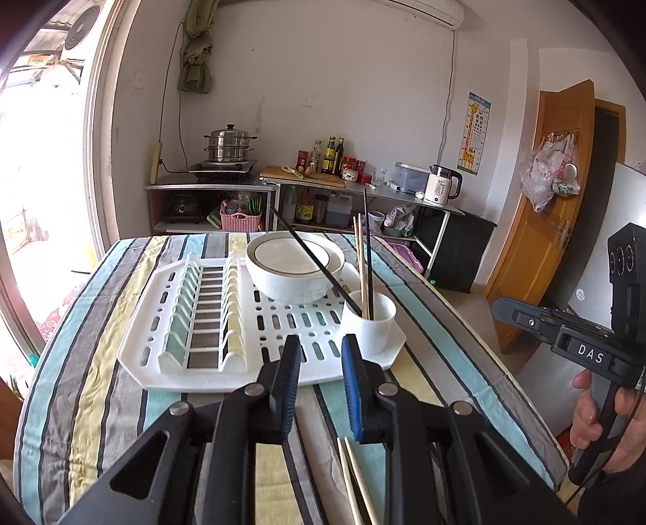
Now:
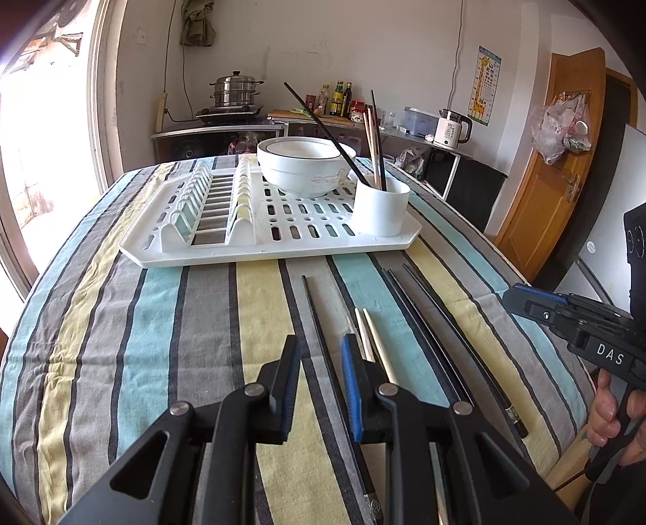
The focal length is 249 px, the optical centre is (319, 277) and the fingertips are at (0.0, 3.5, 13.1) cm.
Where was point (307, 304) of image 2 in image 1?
[296, 436]
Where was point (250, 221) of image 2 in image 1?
[240, 348]
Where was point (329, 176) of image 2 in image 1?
[317, 290]
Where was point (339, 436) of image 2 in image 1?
out of view
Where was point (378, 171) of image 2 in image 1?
[366, 289]
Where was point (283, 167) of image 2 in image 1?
[271, 282]
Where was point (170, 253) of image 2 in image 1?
[168, 375]
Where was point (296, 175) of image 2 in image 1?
[284, 291]
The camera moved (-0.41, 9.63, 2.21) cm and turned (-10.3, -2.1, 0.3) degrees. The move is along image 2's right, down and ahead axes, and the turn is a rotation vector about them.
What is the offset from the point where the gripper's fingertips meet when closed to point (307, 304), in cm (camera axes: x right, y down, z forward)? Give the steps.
Match in image 1: (296, 436)
Lens distortion: too large to triangulate
Depth ≈ 22.1 cm
Right of the camera = (x - centre x) × depth / focal length = (307 - 319) × 22.1 / 249 = -1.1 cm
Down from the camera = (y - centre y) × depth / focal length = (304 - 277) × 22.1 / 249 = 2.4 cm
From the fingertips = (right, down, depth) - fingertips = (-1.1, 2.4, 22.1) - (0.0, 3.5, 13.1) = (-1.1, -1.1, 9.0) cm
Between the fingers? no
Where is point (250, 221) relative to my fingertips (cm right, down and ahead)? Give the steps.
Match in image 1: (240, 348)
Lens distortion: too large to triangulate
Depth ≈ 24.5 cm
Right of the camera ≈ -7.1 cm
Down from the camera ≈ -5.8 cm
From the fingertips = (right, down, depth) - fingertips = (-7.1, -5.8, 24.5) - (0.0, 3.5, 13.1) = (-7.1, -9.3, 11.4) cm
Between the fingers? no
